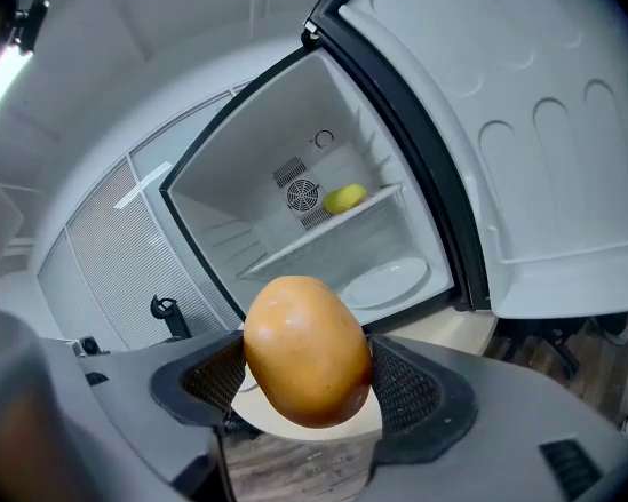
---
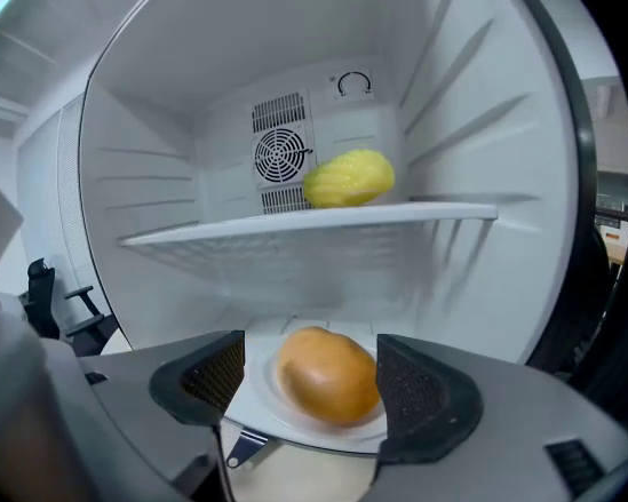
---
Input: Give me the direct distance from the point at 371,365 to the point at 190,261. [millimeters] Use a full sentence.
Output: The real-world distance between the point at 371,365 and the point at 190,261 is approximately 307 millimetres.
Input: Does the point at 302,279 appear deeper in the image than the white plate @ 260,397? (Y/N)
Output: Y
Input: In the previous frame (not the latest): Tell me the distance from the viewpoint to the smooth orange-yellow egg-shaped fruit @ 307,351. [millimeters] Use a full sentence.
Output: The depth of the smooth orange-yellow egg-shaped fruit @ 307,351 is 68 millimetres.
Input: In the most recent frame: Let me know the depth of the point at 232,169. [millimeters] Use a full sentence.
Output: The distance between the lens and the point at 232,169 is 260 millimetres.
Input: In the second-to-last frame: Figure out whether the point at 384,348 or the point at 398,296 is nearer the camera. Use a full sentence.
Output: Of the point at 398,296 and the point at 384,348, the shallower in depth is the point at 384,348.
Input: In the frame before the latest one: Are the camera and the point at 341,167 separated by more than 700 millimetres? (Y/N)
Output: N
